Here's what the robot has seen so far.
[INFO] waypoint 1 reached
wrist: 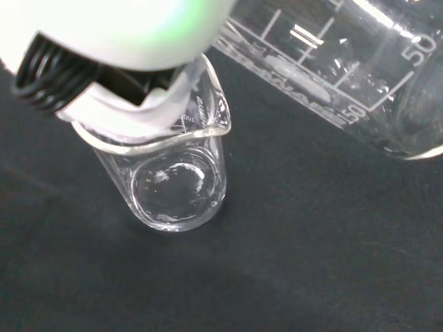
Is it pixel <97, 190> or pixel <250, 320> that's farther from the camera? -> pixel <97, 190>
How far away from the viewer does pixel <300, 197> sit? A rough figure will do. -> 27 centimeters
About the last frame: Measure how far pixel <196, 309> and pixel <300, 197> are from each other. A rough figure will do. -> 9 centimeters
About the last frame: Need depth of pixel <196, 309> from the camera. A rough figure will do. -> 23 centimeters
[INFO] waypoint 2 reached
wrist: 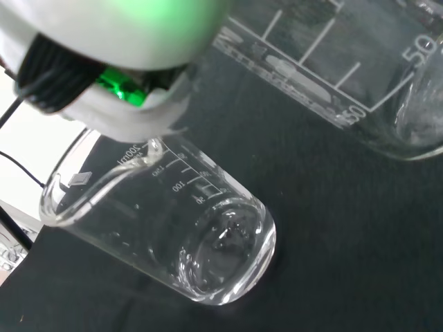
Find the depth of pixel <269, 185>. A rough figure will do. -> 25 centimeters
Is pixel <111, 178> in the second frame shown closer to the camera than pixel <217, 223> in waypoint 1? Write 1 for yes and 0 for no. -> 1
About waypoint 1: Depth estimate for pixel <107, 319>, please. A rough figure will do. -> 23 centimeters
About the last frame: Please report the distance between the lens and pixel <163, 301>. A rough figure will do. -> 25 centimeters
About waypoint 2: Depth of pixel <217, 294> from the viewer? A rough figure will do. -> 21 centimeters
